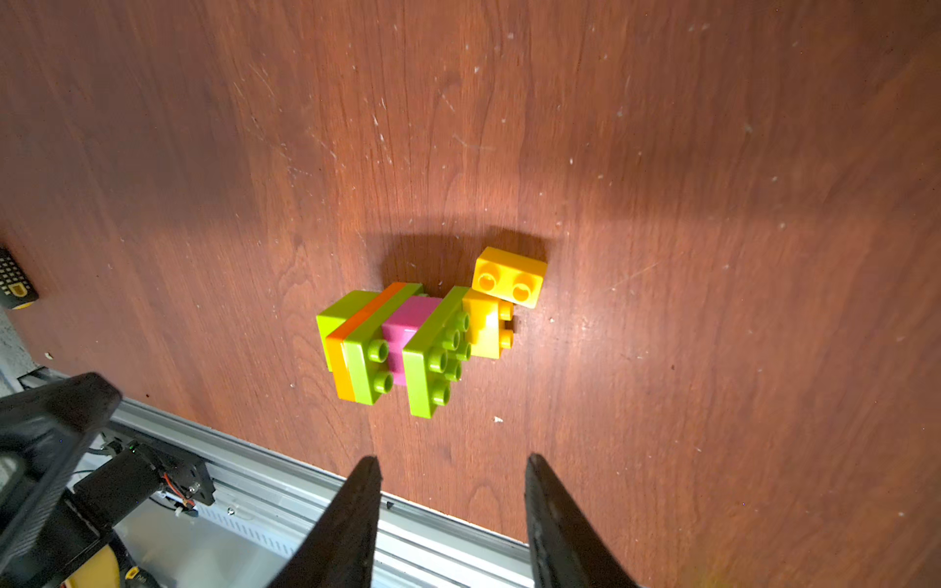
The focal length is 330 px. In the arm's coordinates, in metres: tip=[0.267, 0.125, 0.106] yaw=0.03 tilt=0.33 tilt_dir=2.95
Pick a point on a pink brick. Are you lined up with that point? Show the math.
Pink brick: pixel (407, 326)
Where the gripper would land: (512, 324)
Error right in the picture ≈ -0.044 m
Error up in the picture ≈ 0.009 m
Picture right, in the arm's axes = (cos(yaw), sin(yaw)) = (cos(0.03), sin(0.03)) = (1.000, 0.030)
Picture up, in the arm's axes = (-sin(yaw), cos(yaw)) = (-0.030, 1.000)
Move = error right × picture right + error up × picture up = -0.044 × (1.000, 0.030) + 0.009 × (-0.030, 1.000) = (-0.044, 0.008) m
Goal = tip + move = (0.267, 0.125) + (-0.044, 0.008) = (0.223, 0.133) m
Distance to move = √((-0.044)² + 0.008²) = 0.045 m
Lined up (within 0.02 m)? 0.045 ≥ 0.02, so no
